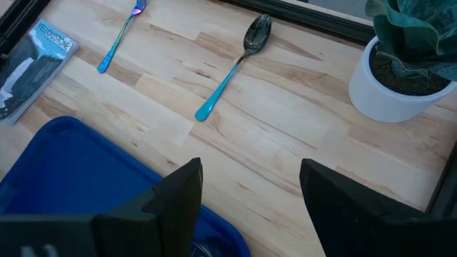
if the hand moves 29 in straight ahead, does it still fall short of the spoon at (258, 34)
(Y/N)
N
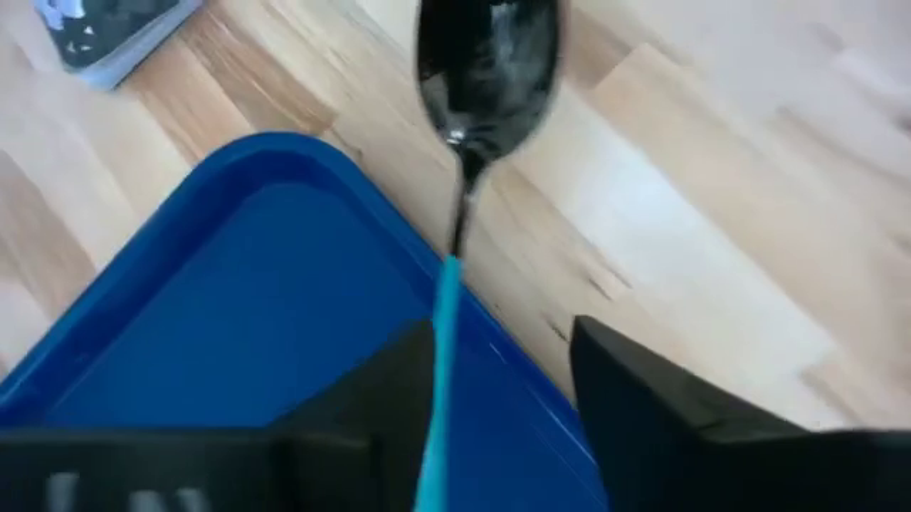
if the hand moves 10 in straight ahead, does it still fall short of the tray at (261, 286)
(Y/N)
N
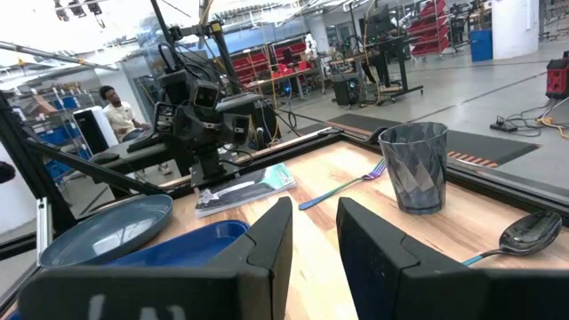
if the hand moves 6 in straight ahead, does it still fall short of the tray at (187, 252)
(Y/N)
Y
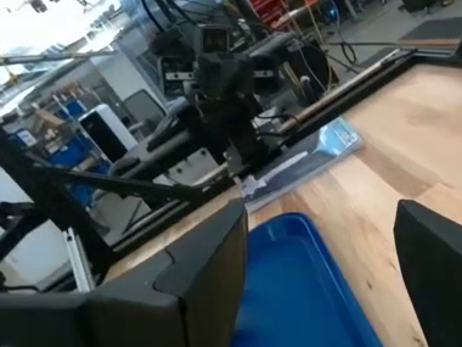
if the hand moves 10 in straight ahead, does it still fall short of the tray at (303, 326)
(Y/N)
N
